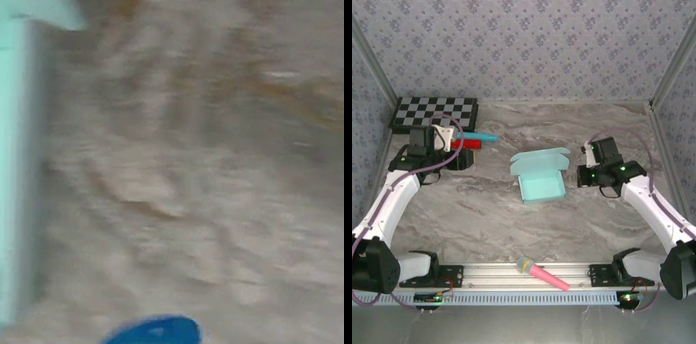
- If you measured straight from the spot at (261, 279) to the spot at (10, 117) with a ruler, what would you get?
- 105 mm
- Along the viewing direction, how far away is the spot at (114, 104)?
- 236 mm
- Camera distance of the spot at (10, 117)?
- 197 mm
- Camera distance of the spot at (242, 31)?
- 236 mm
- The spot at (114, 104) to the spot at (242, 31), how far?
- 54 mm
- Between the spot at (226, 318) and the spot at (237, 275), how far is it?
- 16 mm
